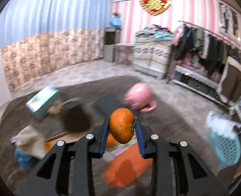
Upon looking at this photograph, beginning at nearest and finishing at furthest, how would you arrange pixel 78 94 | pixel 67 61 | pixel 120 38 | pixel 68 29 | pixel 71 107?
pixel 71 107 < pixel 78 94 < pixel 68 29 < pixel 67 61 < pixel 120 38

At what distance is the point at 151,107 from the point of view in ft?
1.033

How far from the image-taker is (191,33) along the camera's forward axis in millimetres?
1091

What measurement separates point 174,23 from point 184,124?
7.661ft

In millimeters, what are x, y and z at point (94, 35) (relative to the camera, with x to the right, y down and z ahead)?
(-726, -1697, 2229)

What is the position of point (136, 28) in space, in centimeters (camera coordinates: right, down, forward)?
(40.4, -180.0, 205.8)

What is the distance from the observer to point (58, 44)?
5.362 feet

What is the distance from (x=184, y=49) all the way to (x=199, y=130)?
1373 millimetres

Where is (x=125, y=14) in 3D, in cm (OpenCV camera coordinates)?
(12.7, -229.6, 198.1)

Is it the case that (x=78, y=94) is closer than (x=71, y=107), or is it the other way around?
(x=71, y=107)

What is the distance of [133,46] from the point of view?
204.9cm

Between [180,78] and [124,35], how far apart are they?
72.91 inches

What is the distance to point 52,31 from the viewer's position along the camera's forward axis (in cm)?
132.7

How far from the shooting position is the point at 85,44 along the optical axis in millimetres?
2197

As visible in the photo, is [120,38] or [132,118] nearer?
[132,118]

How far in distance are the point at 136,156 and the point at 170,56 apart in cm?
196.1

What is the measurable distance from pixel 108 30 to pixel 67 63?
1.425m

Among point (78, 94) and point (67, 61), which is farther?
point (67, 61)

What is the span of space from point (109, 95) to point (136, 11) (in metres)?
2.689

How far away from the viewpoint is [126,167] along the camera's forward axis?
0.160 m

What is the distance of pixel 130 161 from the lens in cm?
17.1

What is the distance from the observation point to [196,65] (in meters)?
1.599

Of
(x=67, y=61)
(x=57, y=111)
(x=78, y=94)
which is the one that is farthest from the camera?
(x=67, y=61)
